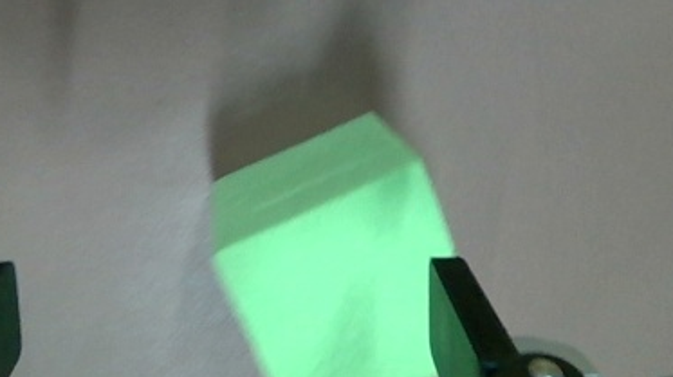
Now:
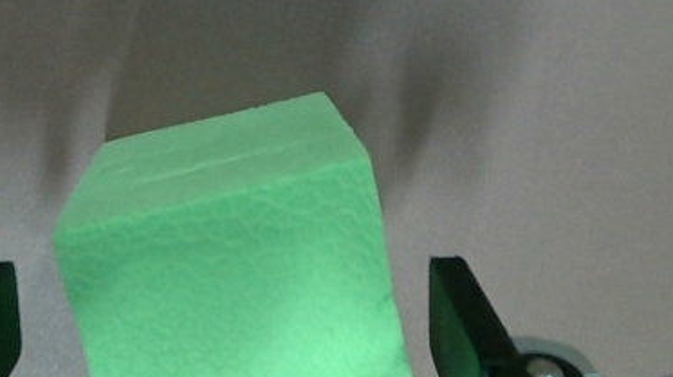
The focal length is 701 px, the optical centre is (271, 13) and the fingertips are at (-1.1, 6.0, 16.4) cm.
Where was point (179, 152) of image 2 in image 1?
[277, 180]
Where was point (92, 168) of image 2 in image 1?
[215, 203]
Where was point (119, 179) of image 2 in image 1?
[240, 209]
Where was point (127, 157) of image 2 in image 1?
[241, 189]
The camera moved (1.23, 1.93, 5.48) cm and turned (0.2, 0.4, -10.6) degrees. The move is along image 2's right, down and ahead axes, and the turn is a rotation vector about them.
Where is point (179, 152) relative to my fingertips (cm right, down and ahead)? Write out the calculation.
Match in image 1: (277, 180)
Lens distortion: small
Corrected for the turn = (277, 180) rotated by (-0.2, -0.4, 10.6) degrees = (241, 180)
Parallax in x = 241 - 179 = 62 px
Pixels from centre = 241 - 271 = -30 px
Depth = (focal length × move right - pixels from centre × move ahead) / parallax = (701 × 1.23 - (-30) × 5.48) / 62 = (862.23 - (-164.4)) / 62 = 1026.63 / 62 = 16.6 cm
Right of the camera = (x - centre x) × depth / focal length = (179 - 271) × 16.6 / 701 = -2.2 cm
Down from the camera = (y - centre y) × depth / focal length = (152 - 13) × 16.6 / 701 = 3.3 cm
Offset = (right, down, depth) - fingertips = (-2.2, 3.3, 16.6) - (-1.1, 6.0, 16.4) = (-1.1, -2.7, 0.2) cm
Would the fingertips close on that exact spot? no
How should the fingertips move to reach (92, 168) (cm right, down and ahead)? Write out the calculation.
Match in image 1: (215, 203)
Lens distortion: small
Corrected for the turn = (215, 203) rotated by (-0.2, -0.4, 10.6) degrees = (176, 192)
Parallax in x = 176 - 92 = 84 px
Pixels from centre = 176 - 271 = -95 px
Depth = (focal length × move right - pixels from centre × move ahead) / parallax = (701 × 1.23 - (-95) × 5.48) / 84 = (862.23 - (-520.6)) / 84 = 1382.83 / 84 = 16.5 cm
Right of the camera = (x - centre x) × depth / focal length = (92 - 271) × 16.5 / 701 = -4.2 cm
Down from the camera = (y - centre y) × depth / focal length = (168 - 13) × 16.5 / 701 = 3.6 cm
Offset = (right, down, depth) - fingertips = (-4.2, 3.6, 16.5) - (-1.1, 6.0, 16.4) = (-3.1, -2.4, 0.1) cm
Would the fingertips close on that exact spot? no
